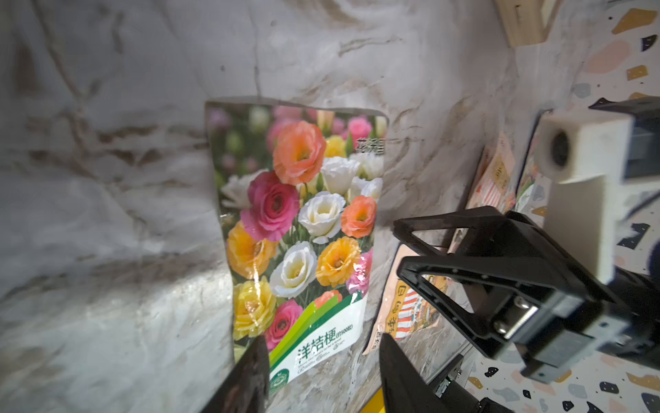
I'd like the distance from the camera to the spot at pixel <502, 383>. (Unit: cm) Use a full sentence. The distance from the camera to the spot at pixel <502, 383> is 64.9 cm.
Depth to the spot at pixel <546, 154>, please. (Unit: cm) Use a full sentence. The spot at pixel <546, 154> has a depth from the camera of 14.3 cm.
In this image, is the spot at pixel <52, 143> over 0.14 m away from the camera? no
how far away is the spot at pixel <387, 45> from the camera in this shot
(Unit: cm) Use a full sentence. The spot at pixel <387, 45> sits 14.0 cm from the camera.
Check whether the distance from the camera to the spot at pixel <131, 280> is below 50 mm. no
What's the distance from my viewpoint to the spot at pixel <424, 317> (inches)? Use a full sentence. Measured from the camera, the spot at pixel <424, 317> is 11.9 in away.
